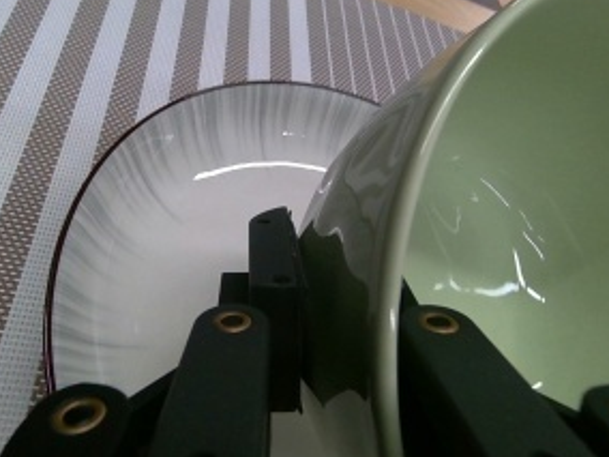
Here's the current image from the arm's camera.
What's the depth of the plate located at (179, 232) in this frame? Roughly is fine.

About 0.15 m.

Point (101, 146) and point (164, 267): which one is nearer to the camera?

Point (164, 267).

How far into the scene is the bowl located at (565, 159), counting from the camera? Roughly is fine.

About 0.16 m.

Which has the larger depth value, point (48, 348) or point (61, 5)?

Point (61, 5).

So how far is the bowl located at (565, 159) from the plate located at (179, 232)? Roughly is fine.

About 0.13 m.

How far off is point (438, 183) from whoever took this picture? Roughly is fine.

About 0.16 m.

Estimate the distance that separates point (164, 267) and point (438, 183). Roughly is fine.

About 0.10 m.

